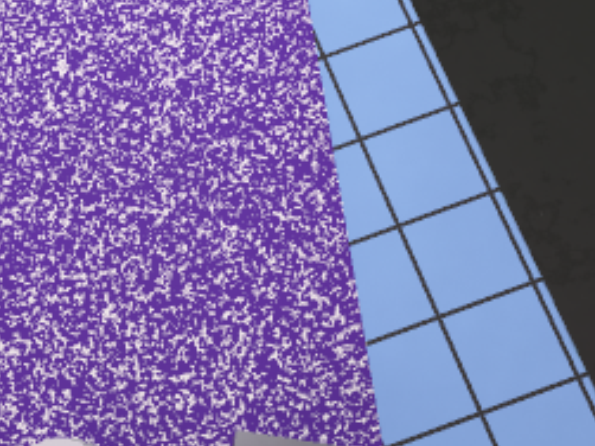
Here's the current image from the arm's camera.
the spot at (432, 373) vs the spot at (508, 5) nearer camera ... spot at (432, 373)
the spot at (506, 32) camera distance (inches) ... 46.6
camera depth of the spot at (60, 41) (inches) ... 12.6
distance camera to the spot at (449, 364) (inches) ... 11.7
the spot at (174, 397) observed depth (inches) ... 11.0
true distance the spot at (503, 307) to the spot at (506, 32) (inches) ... 37.6
